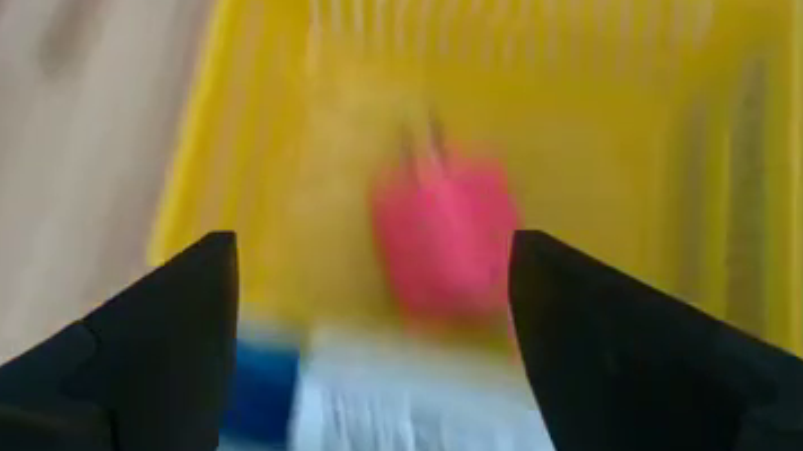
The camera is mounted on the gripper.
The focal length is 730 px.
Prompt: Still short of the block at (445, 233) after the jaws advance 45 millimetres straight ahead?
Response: Yes

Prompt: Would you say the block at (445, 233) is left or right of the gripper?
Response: right

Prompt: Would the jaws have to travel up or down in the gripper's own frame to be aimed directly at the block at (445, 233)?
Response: Down

